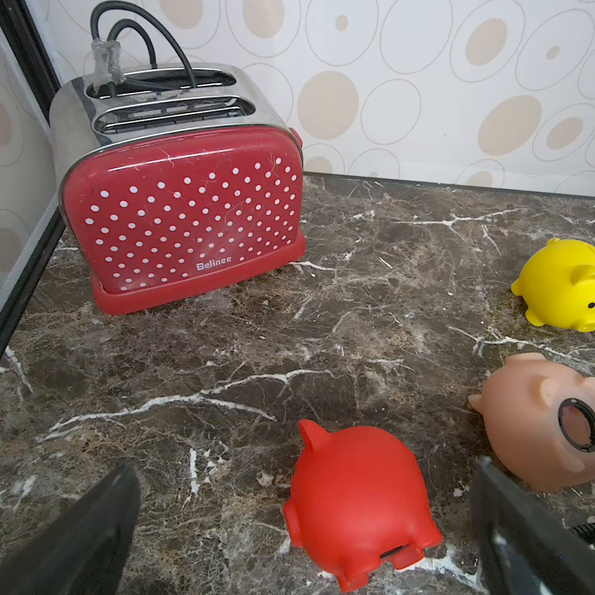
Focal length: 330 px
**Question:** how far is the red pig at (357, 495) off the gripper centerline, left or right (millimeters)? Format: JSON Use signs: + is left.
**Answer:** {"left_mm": -41}

